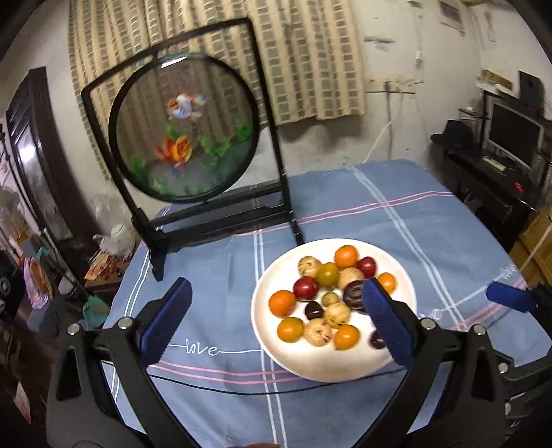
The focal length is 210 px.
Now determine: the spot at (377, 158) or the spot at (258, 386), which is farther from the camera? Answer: the spot at (377, 158)
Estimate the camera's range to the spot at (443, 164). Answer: 91 cm
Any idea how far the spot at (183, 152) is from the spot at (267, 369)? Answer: 39 cm
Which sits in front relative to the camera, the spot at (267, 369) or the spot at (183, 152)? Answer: the spot at (267, 369)
